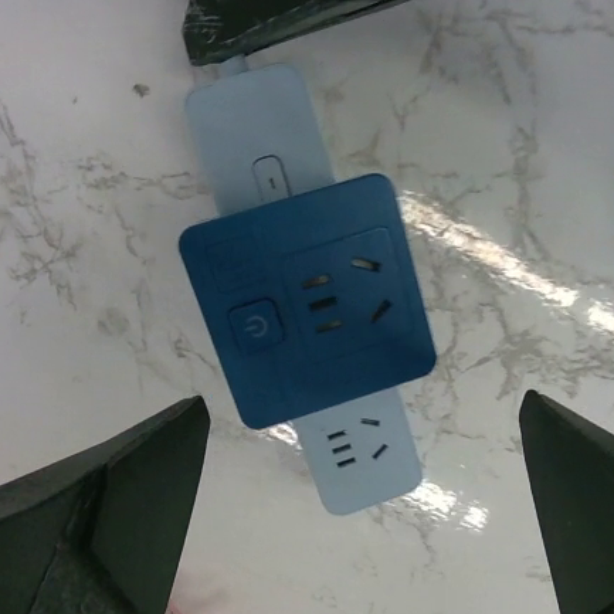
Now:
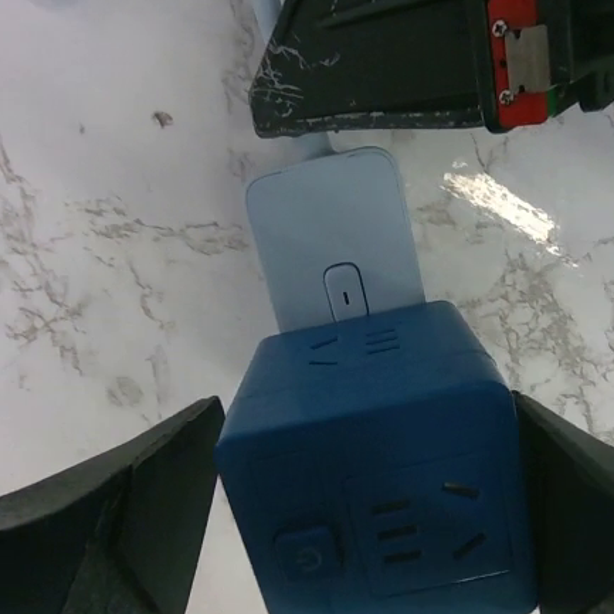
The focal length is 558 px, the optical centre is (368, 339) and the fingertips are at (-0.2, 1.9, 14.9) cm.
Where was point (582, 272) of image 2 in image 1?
[484, 200]
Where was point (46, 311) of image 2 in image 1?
[44, 254]
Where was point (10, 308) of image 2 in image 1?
[13, 253]
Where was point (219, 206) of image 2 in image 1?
[189, 158]
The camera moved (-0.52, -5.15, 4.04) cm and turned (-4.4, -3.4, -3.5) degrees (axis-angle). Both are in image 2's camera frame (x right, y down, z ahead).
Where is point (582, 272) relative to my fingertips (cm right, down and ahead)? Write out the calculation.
In image 1: (484, 200)
Lens distortion: small
With the camera's turn undone = (484, 200) rotated by (4.4, 3.4, 3.5) degrees = (532, 160)
Shift in y = 160 - 272 = -112 px
Pixels from centre = 160 - 339 = -179 px
Depth = (focal length * move down - pixels from centre * move ahead) / shift = (558 * (-5.15) - (-179) * 4.04) / (-112) = (-2873.7 - (-723.16)) / (-112) = -2150.54 / (-112) = 19.2 cm
Right of the camera = (x - centre x) * depth / focal length = (582 - 368) * 19.2 / 558 = 7.4 cm
Down from the camera = (y - centre y) * depth / focal length = (272 - 339) * 19.2 / 558 = -2.3 cm
From the fingertips = (right, down, depth) - fingertips = (7.4, -2.3, 19.2) - (-0.2, 1.9, 14.9) = (7.6, -4.2, 4.3) cm
Would the fingertips close on that exact spot? no
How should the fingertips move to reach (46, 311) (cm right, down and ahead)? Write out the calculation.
In image 1: (44, 254)
Lens distortion: small
With the camera's turn undone = (44, 254) rotated by (4.4, 3.4, 3.5) degrees = (89, 195)
Shift in y = 195 - 311 = -116 px
Pixels from centre = 195 - 339 = -144 px
Depth = (focal length * move down - pixels from centre * move ahead) / shift = (558 * (-5.15) - (-144) * 4.04) / (-116) = (-2873.7 - (-581.76)) / (-116) = -2291.94 / (-116) = 19.8 cm
Right of the camera = (x - centre x) * depth / focal length = (46 - 368) * 19.8 / 558 = -11.4 cm
Down from the camera = (y - centre y) * depth / focal length = (311 - 339) * 19.8 / 558 = -1.0 cm
From the fingertips = (right, down, depth) - fingertips = (-11.4, -1.0, 19.8) - (-0.2, 1.9, 14.9) = (-11.2, -2.9, 4.9) cm
Would the fingertips close on that exact spot? no
